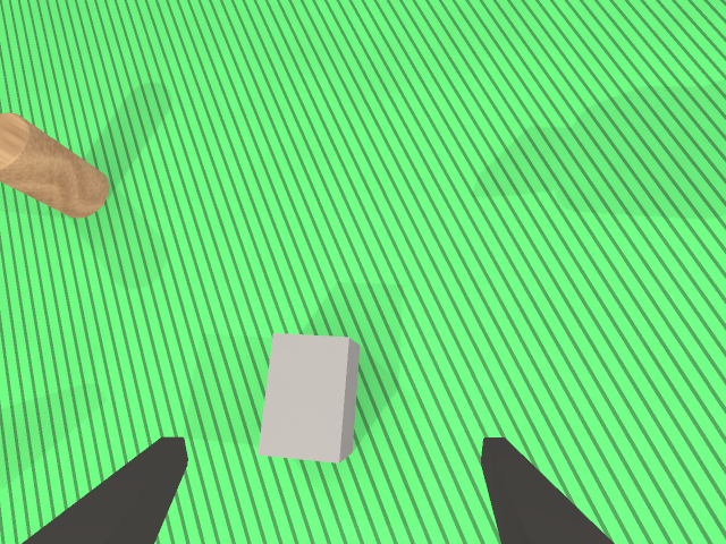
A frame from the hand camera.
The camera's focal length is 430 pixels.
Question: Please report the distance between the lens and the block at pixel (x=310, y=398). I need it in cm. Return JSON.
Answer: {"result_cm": 21.6}

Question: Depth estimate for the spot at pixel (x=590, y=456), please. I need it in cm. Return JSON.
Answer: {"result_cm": 22.6}

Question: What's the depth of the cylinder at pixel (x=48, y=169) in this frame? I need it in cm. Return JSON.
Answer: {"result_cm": 26.5}

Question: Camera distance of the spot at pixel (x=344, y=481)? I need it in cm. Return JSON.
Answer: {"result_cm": 23.9}

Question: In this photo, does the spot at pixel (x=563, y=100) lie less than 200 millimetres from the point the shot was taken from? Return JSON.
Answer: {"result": false}

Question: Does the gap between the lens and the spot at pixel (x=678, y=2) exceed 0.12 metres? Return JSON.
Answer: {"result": true}

